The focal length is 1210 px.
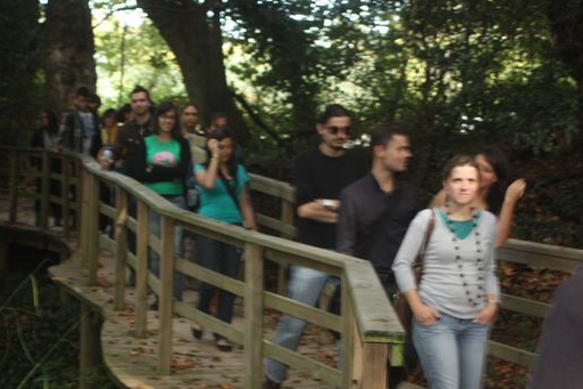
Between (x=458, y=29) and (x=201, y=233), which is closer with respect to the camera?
(x=201, y=233)

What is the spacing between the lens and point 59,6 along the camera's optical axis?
18.4 metres

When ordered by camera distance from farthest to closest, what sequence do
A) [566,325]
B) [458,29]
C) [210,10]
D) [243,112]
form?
1. [243,112]
2. [210,10]
3. [458,29]
4. [566,325]

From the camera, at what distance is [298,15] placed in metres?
13.9

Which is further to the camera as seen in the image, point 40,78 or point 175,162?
point 40,78

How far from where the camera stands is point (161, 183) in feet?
33.0

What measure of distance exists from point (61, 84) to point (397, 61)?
9.29 meters

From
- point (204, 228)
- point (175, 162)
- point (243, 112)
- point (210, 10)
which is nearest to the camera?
point (204, 228)

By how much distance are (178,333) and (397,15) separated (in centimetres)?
453

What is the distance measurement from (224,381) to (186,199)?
2678 millimetres

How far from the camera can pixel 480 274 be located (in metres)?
5.90

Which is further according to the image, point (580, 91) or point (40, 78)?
point (40, 78)

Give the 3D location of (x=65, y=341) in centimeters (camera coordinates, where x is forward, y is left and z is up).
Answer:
(1406, 263, -171)

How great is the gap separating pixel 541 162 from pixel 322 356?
8.26m

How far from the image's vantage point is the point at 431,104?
12.2 metres

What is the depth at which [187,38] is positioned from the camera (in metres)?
15.1

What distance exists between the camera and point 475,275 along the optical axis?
5.87 m

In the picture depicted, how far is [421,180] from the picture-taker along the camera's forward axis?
1259cm

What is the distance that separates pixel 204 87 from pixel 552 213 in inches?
184

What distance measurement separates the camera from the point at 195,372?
8.12m

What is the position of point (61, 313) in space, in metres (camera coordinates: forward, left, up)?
(14.34, 2.73, -1.41)

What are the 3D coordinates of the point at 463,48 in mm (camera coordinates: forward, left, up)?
(11745, -1659, 1406)

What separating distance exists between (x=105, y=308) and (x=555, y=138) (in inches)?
197
